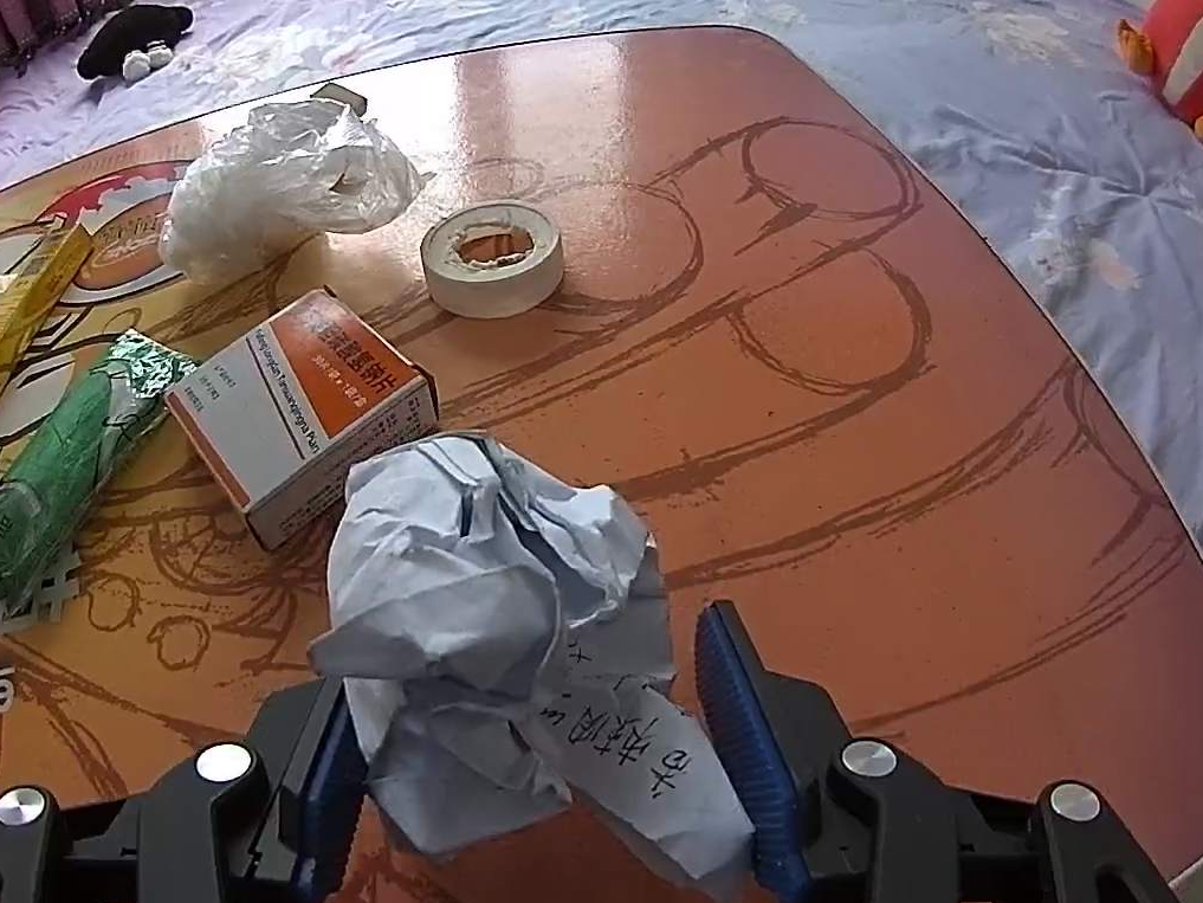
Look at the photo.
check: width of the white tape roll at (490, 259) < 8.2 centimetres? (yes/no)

Yes

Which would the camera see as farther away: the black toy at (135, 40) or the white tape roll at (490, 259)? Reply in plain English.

Given the black toy at (135, 40) and the white tape roll at (490, 259), the farther one from the lens is the black toy.

